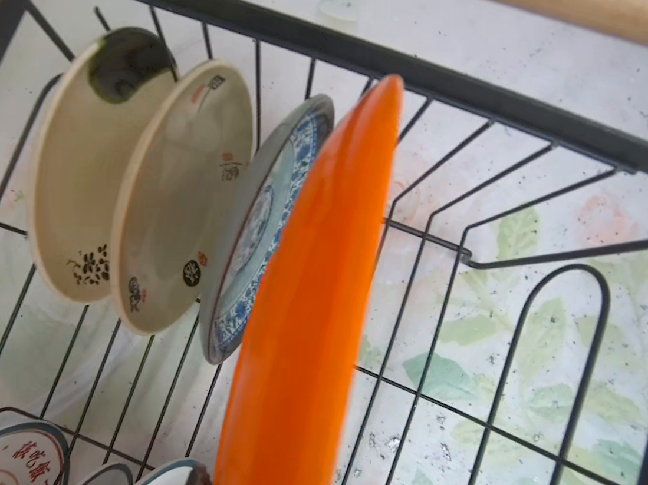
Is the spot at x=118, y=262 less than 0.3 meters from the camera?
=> Yes.
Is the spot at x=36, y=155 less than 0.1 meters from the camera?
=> No.
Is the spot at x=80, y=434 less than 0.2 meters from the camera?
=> No.
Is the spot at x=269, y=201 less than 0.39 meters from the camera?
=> Yes.
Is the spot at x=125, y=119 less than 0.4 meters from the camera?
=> Yes.
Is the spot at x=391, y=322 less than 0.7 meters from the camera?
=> Yes.
